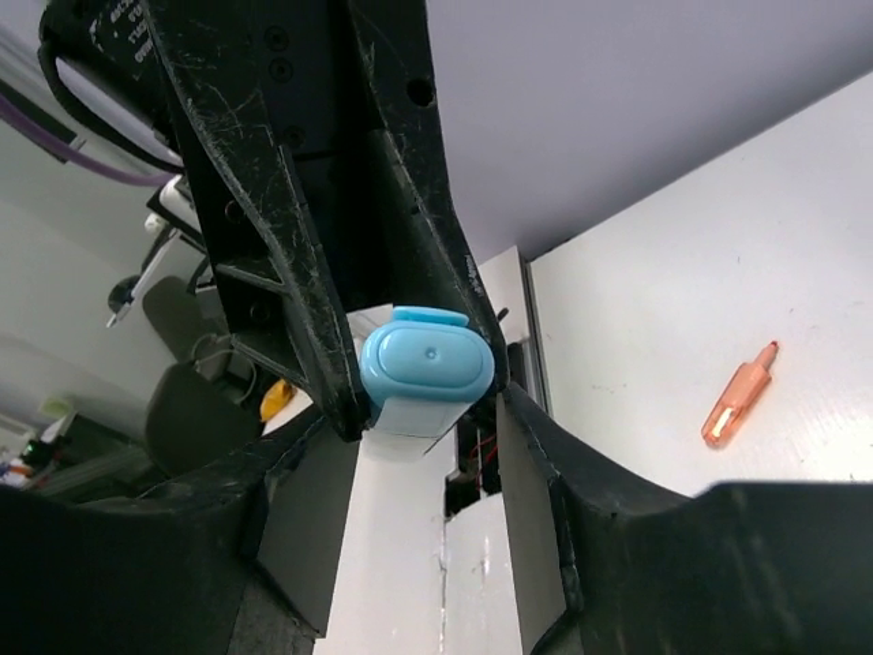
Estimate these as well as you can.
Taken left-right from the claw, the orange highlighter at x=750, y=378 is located 28 cm to the right.
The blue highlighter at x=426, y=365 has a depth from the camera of 9 cm.
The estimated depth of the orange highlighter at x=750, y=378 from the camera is 48 cm.
